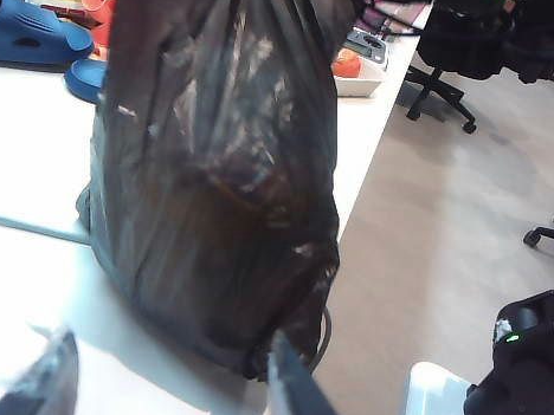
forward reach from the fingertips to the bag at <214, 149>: 26.3 centimetres
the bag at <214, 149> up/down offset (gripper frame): 11.2 centimetres down
